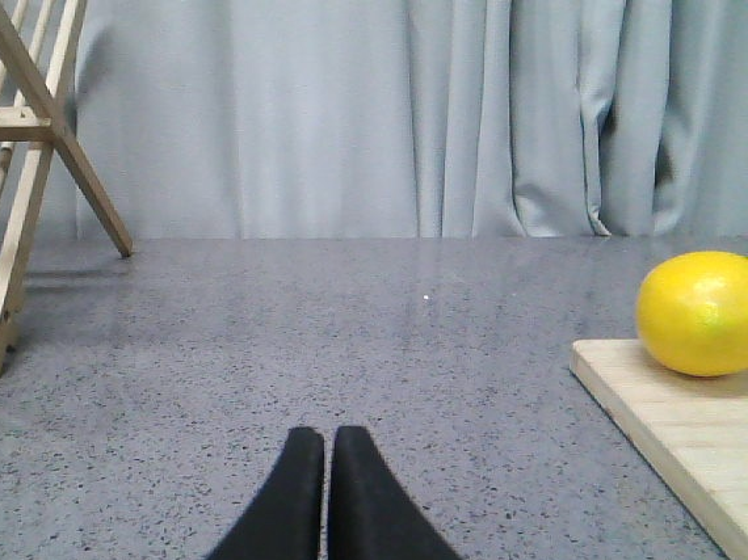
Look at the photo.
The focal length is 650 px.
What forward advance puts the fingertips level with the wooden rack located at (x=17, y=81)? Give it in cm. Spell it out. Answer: thirty-four centimetres
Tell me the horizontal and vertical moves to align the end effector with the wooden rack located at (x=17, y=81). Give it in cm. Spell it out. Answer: nineteen centimetres to the left and five centimetres up
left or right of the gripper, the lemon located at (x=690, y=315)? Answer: right
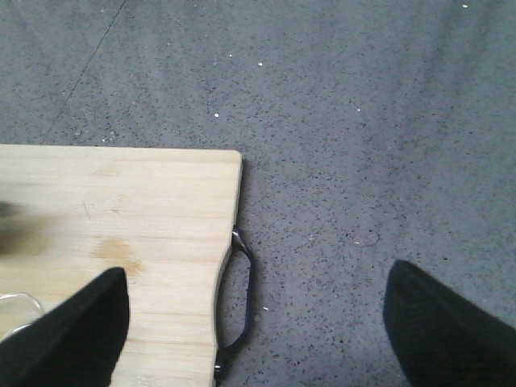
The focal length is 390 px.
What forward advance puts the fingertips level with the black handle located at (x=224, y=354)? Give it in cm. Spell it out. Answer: eleven centimetres
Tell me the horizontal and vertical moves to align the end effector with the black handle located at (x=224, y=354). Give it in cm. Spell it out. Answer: two centimetres to the left and thirteen centimetres down
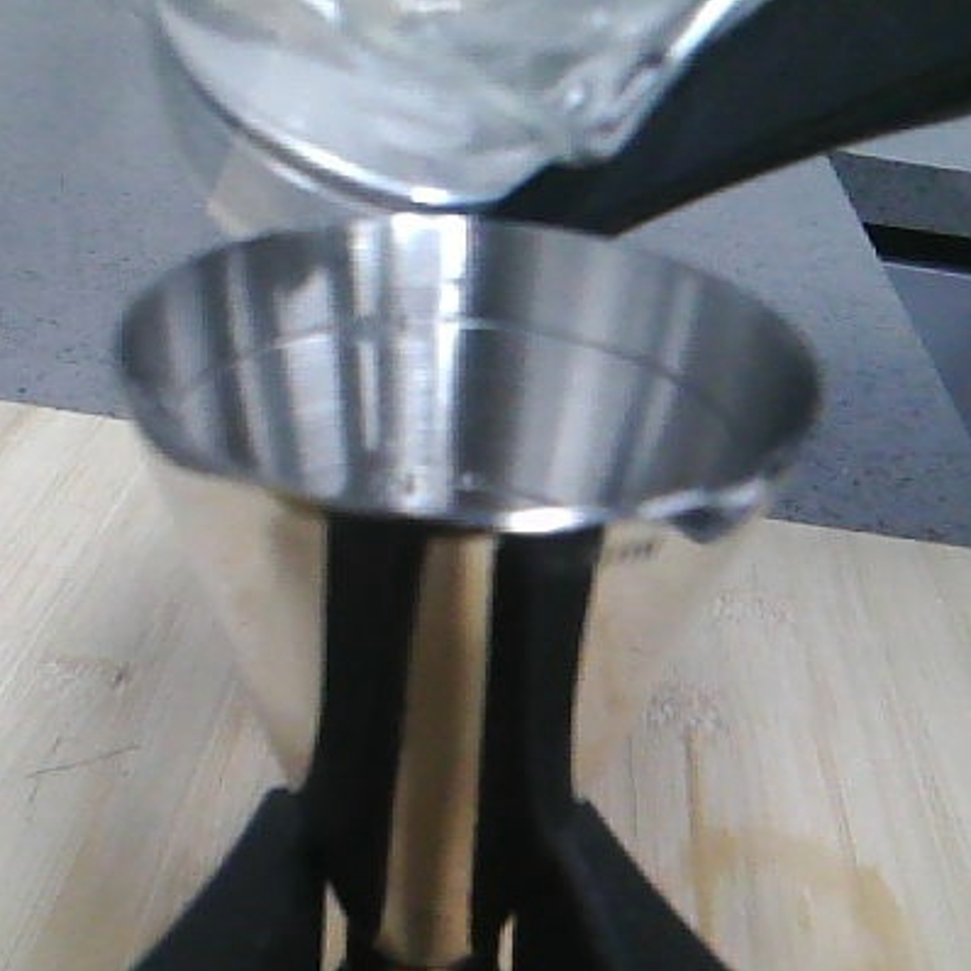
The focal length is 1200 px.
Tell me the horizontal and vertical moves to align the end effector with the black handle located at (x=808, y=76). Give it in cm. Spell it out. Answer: three centimetres to the right and seven centimetres up
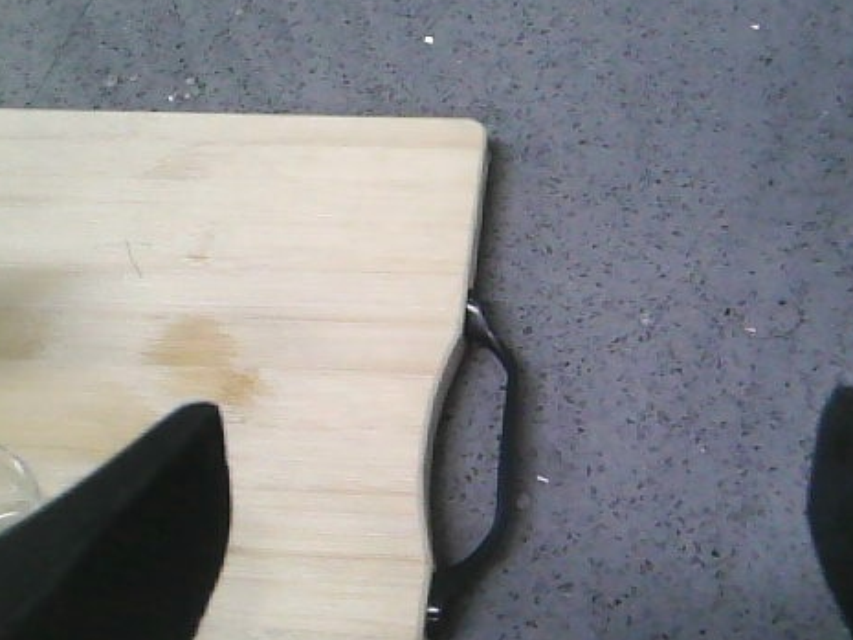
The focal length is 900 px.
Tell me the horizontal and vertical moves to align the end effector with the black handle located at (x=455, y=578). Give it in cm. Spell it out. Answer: two centimetres to the left and twelve centimetres down
